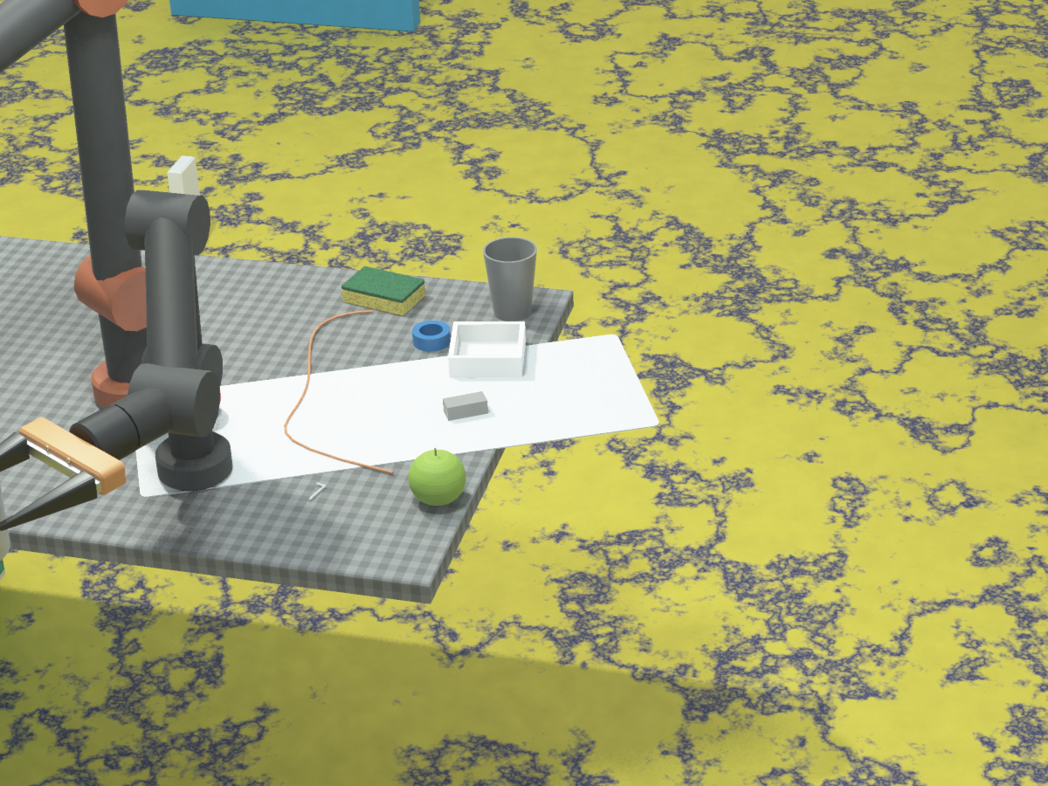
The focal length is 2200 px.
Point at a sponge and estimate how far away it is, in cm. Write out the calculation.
Position in the image: (383, 290)
Endpoints: (345, 282), (421, 299)
Apparent size = √((421 - 345)² + (299 - 282)²) = 78 px
True size ≈ 10.9 cm
Depth = focal length · true size / apparent size = 2200 · 10.9 / 78 = 307.4 cm
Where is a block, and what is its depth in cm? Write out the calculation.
Position in the image: (465, 405)
Endpoints: (444, 409), (486, 402)
Apparent size = √((486 - 444)² + (409 - 402)²) = 43 px
True size ≈ 5.4 cm
Depth = focal length · true size / apparent size = 2200 · 5.4 / 43 = 276.3 cm
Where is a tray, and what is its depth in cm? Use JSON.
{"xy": [487, 349], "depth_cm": 292.7}
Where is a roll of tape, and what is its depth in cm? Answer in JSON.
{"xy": [431, 335], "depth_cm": 293.5}
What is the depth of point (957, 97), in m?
5.117
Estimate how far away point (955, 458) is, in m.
3.834
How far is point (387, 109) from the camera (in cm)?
516.7
